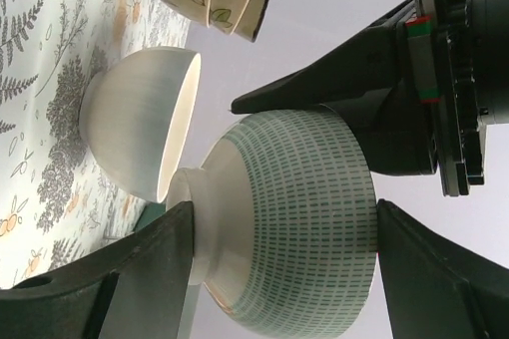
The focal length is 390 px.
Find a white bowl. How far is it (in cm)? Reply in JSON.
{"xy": [135, 118], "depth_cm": 24.1}
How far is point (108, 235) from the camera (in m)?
0.451
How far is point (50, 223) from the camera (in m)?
0.266
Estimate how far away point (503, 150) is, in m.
0.720
